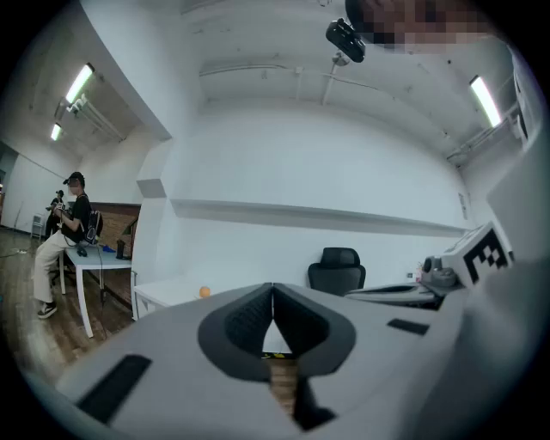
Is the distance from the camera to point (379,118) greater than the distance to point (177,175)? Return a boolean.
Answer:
True
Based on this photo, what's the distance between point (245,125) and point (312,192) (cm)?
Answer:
112.3
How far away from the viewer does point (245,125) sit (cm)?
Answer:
130.7
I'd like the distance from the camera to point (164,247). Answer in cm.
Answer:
105.6
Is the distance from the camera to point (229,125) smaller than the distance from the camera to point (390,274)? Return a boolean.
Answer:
False
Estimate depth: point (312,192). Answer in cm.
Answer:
111.6
